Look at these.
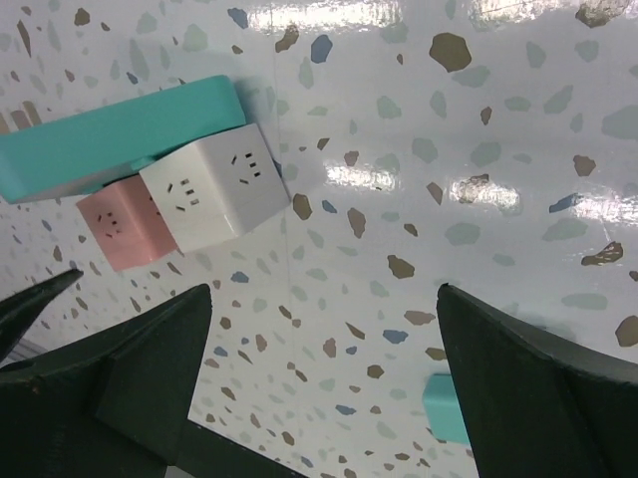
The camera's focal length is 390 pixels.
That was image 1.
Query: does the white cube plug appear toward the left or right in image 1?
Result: Left.
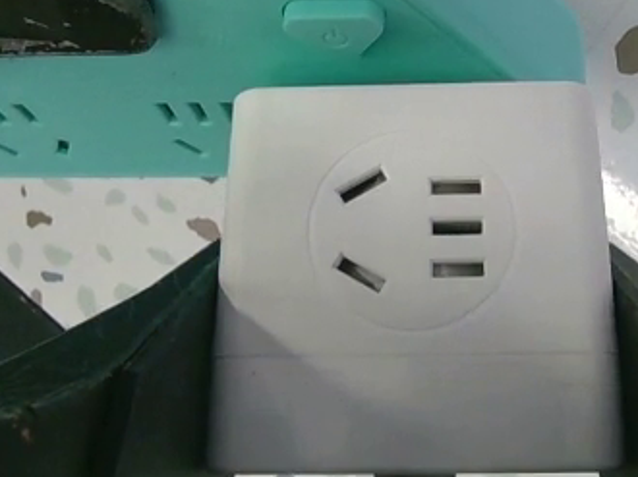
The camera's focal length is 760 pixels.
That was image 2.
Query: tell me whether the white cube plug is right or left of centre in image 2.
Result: Right.
